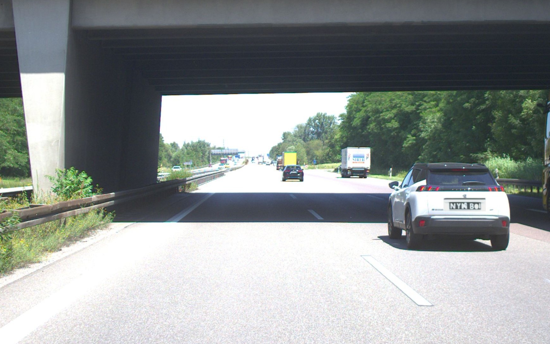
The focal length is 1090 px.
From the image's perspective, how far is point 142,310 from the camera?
37.4 feet

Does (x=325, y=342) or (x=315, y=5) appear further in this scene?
(x=315, y=5)

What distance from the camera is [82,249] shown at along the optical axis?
61.7ft

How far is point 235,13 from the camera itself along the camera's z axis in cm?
2674

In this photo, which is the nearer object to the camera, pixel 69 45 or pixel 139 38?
pixel 69 45

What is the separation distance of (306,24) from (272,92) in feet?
82.6

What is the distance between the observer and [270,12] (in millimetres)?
26805

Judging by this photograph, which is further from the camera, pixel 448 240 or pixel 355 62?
pixel 355 62

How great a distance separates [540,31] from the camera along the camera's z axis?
30.0 meters

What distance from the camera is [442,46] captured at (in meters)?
35.3

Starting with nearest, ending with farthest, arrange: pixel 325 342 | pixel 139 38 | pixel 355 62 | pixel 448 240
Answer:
1. pixel 325 342
2. pixel 448 240
3. pixel 139 38
4. pixel 355 62

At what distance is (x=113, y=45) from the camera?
31700 mm

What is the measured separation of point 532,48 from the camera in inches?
1408

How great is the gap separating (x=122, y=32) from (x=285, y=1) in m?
4.97

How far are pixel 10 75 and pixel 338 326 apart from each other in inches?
1374

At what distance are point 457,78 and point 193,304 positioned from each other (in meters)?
36.9

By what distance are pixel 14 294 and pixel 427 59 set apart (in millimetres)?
30788

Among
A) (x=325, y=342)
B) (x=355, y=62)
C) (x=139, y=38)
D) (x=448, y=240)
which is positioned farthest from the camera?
(x=355, y=62)

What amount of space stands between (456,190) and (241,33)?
43.6ft

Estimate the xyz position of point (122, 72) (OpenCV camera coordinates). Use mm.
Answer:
(-4848, -3128, 34590)

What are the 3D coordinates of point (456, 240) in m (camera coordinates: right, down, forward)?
(2.88, 1.08, 17.38)

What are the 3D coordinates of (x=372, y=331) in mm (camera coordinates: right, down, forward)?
(898, 1454, 10010)

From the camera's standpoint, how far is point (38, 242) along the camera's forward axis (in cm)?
1652
